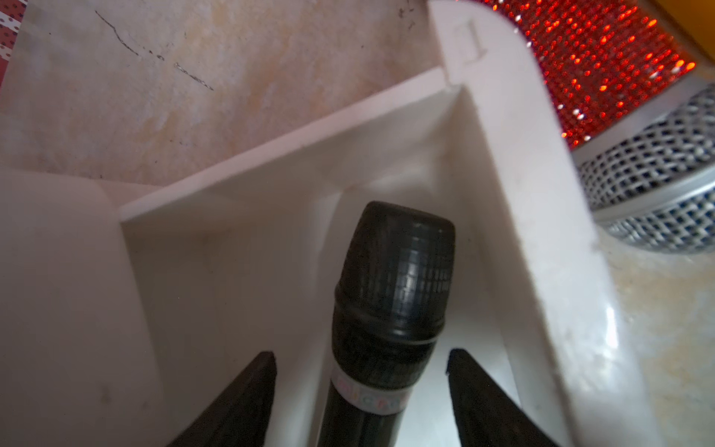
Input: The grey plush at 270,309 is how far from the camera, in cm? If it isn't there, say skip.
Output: skip
